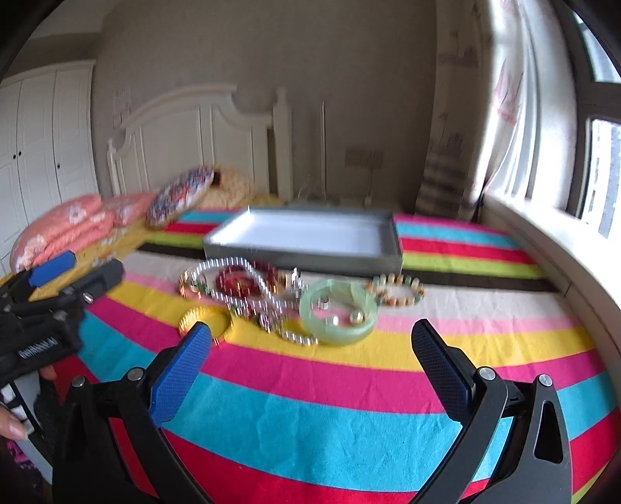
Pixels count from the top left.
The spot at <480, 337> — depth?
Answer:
19.9 centimetres
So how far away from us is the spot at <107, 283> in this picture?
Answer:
11.0 centimetres
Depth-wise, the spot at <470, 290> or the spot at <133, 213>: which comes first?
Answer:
The spot at <470, 290>
